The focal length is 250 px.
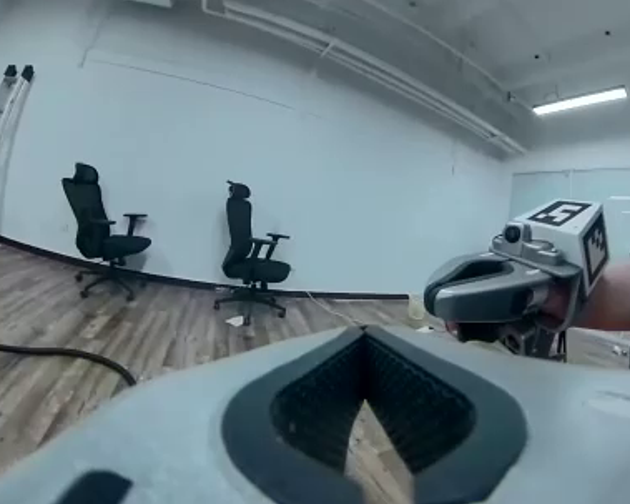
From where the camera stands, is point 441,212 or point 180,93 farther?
point 441,212

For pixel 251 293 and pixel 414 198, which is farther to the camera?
pixel 414 198

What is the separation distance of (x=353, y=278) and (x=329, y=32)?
2.933m

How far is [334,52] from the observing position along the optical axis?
212.7 cm

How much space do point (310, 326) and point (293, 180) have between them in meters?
1.539

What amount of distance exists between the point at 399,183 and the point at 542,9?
282.6 centimetres

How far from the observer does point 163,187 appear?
7.751 ft

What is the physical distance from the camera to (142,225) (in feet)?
7.759

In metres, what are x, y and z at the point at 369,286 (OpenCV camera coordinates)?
(0.704, 0.466, 3.237)

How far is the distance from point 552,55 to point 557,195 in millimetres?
2105

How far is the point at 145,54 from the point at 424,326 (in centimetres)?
420.5

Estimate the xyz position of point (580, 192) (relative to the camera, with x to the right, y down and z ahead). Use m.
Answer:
(3.813, -0.714, 2.358)

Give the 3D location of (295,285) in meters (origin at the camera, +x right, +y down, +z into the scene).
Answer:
(-0.231, 0.384, 2.942)

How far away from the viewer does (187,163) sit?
238.7 centimetres

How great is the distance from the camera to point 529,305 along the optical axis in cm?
15.2

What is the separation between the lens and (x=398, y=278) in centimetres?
334.8

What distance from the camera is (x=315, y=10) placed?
2.012 meters

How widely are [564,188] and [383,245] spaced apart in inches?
118.74

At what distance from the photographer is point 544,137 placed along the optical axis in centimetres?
283.5

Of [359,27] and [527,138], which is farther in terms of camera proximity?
[527,138]

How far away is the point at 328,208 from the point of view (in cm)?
289.0
